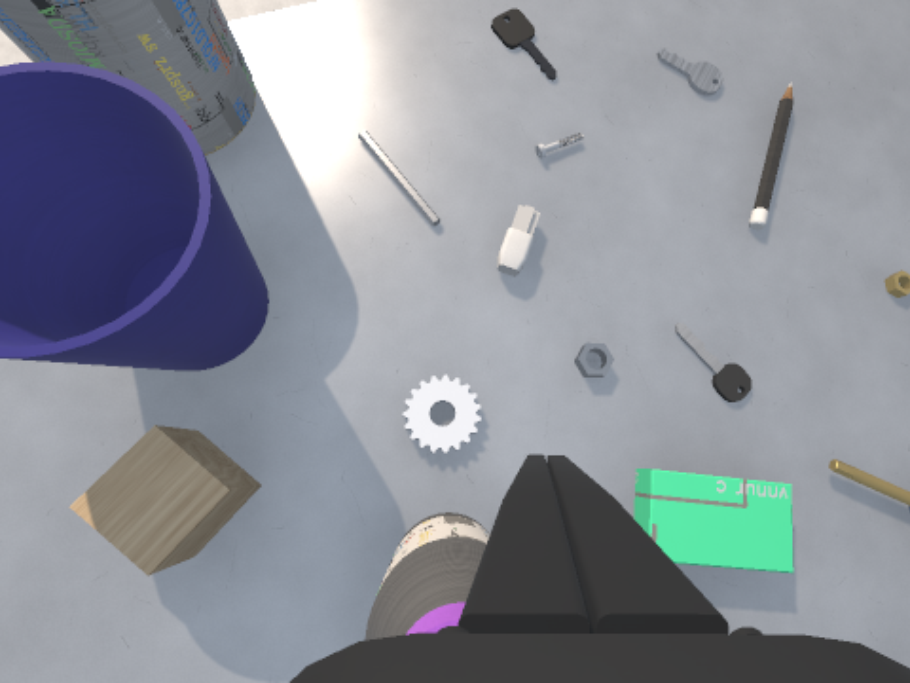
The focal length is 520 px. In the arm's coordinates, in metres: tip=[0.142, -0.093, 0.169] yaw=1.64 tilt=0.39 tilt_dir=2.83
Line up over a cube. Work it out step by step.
Cube: at (165, 498)
Where the gripper would land: (509, 461)
Error right in the image ≈ -0.130 m
Error up in the image ≈ -0.014 m
Image right, in the arm's axes = (cos(yaw), sin(yaw)) = (cos(1.64), sin(1.64)) = (-0.069, 0.998)
Image up, in the arm's axes = (-sin(yaw), cos(yaw)) = (-0.998, -0.069)
Move = error right × image right + error up × image up = -0.130 × (-0.069, 0.998) + (-0.014) × (-0.998, -0.069) = (0.023, -0.129) m
Goal = tip + move = (0.142, -0.093) + (0.023, -0.129) = (0.165, -0.222) m
Distance to move = √(0.023² + (-0.129)²) = 0.131 m
Lined up before the move (within 0.02 m)? 0.131 ≥ 0.02, so no
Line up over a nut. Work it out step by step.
Nut: at (601, 353)
Where the gripper would land: (509, 461)
Error right in the image ≈ 0.046 m
Error up in the image ≈ 0.053 m
Image right, in the arm's axes = (cos(yaw), sin(yaw)) = (cos(1.64), sin(1.64)) = (-0.069, 0.998)
Image up, in the arm's axes = (-sin(yaw), cos(yaw)) = (-0.998, -0.069)
Move = error right × image right + error up × image up = 0.046 × (-0.069, 0.998) + 0.053 × (-0.998, -0.069) = (-0.056, 0.042) m
Goal = tip + move = (0.142, -0.093) + (-0.056, 0.042) = (0.086, -0.051) m
Distance to move = √((-0.056)² + 0.042²) = 0.070 m
Lined up before the move (within 0.02 m)? 0.070 ≥ 0.02, so no
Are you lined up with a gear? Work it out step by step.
Gear: at (425, 405)
Where the gripper would land: (509, 461)
Error right in the image ≈ -0.040 m
Error up in the image ≈ 0.025 m
Image right, in the arm's axes = (cos(yaw), sin(yaw)) = (cos(1.64), sin(1.64)) = (-0.069, 0.998)
Image up, in the arm's axes = (-sin(yaw), cos(yaw)) = (-0.998, -0.069)
Move = error right × image right + error up × image up = -0.040 × (-0.069, 0.998) + 0.025 × (-0.998, -0.069) = (-0.022, -0.042) m
Goal = tip + move = (0.142, -0.093) + (-0.022, -0.042) = (0.120, -0.135) m
Distance to move = √((-0.022)² + (-0.042)²) = 0.047 m
Lined up (within 0.02 m)? 0.047 ≥ 0.02, so no
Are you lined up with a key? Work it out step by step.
Key: at (723, 372)
Where the gripper would land: (509, 461)
Error right in the image ≈ 0.111 m
Error up in the image ≈ 0.045 m
Image right, in the arm's axes = (cos(yaw), sin(yaw)) = (cos(1.64), sin(1.64)) = (-0.069, 0.998)
Image up, in the arm's axes = (-sin(yaw), cos(yaw)) = (-0.998, -0.069)
Move = error right × image right + error up × image up = 0.111 × (-0.069, 0.998) + 0.045 × (-0.998, -0.069) = (-0.053, 0.108) m
Goal = tip + move = (0.142, -0.093) + (-0.053, 0.108) = (0.089, 0.015) m
Distance to move = √((-0.053)² + 0.108²) = 0.120 m
Lined up (within 0.02 m)? 0.120 ≥ 0.02, so no
